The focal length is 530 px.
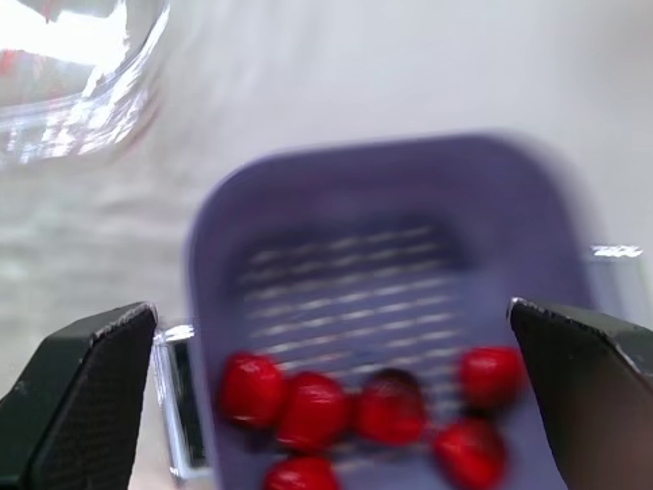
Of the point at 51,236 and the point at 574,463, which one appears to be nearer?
the point at 574,463

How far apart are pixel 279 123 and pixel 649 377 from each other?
0.197 meters

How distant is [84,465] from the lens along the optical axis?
0.063 m

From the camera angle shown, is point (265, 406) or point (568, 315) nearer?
point (568, 315)

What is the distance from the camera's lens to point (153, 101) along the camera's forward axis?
0.229 m

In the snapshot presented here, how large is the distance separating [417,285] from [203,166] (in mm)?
109

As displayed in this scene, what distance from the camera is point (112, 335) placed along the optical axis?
7.6cm

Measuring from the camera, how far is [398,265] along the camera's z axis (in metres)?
0.243

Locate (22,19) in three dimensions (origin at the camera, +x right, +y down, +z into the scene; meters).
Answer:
(-0.134, -0.100, 0.226)

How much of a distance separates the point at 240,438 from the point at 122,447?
0.139 m

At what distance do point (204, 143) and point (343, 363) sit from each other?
4.45 inches

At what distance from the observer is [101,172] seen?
8.63 inches

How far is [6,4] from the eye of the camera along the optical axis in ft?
0.741

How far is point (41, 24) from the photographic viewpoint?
228mm

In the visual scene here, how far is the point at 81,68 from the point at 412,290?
17.7 cm

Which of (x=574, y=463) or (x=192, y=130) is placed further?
(x=192, y=130)

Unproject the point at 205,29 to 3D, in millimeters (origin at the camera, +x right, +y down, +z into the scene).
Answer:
(-55, -98, 240)

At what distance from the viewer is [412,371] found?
23.3cm

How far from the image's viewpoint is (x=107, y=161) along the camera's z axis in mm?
221

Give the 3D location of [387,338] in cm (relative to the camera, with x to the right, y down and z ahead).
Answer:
(2.7, 4.1, 23.4)
